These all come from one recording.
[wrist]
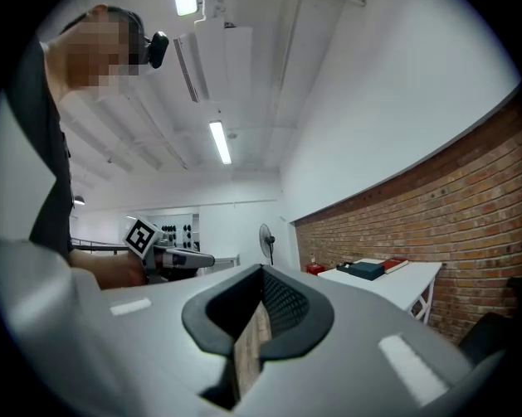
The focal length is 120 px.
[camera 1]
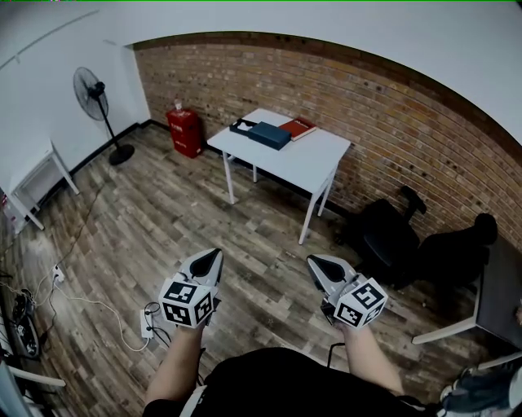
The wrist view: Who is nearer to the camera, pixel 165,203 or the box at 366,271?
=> The box at 366,271
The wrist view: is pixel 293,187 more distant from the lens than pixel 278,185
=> No
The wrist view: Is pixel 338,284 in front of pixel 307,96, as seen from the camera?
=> Yes
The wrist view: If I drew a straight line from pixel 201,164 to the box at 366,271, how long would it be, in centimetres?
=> 428 centimetres
